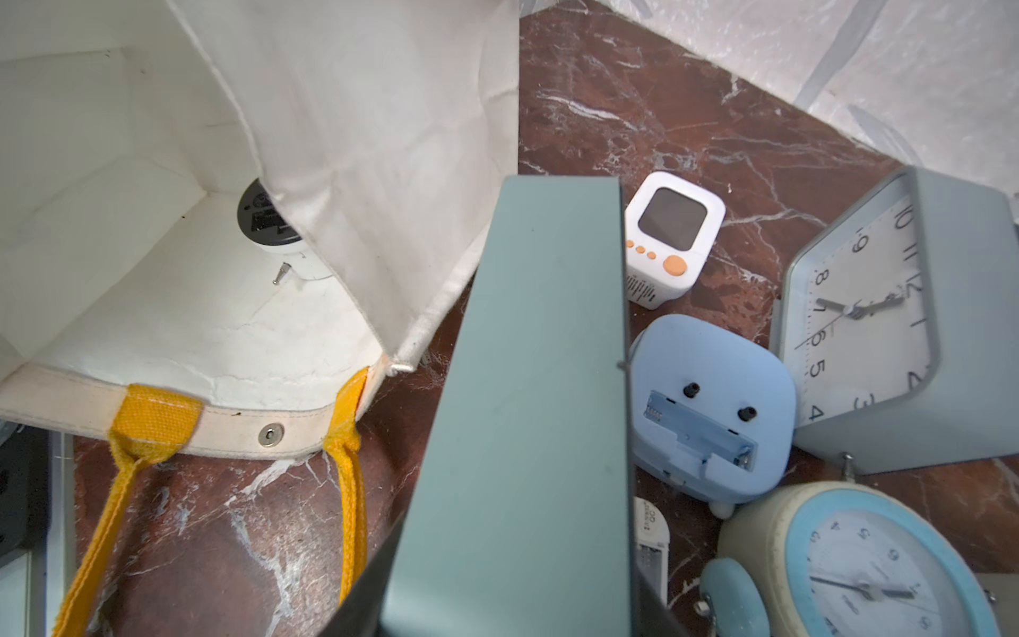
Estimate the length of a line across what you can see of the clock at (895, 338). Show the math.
Actual size ≈ 15.6 cm
Edge pixels: (895, 173), (895, 469)
Apparent size = 469 - 173 = 296 px
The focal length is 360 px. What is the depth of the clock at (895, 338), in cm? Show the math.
Distance = focal length × actual size / apparent size = 360 × 15.6 / 296 = 19.0 cm
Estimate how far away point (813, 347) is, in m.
0.232
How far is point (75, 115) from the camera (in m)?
0.238
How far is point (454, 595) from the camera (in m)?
0.063
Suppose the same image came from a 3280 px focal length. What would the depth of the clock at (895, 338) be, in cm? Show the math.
Distance = focal length × actual size / apparent size = 3280 × 15.6 / 296 = 172.9 cm
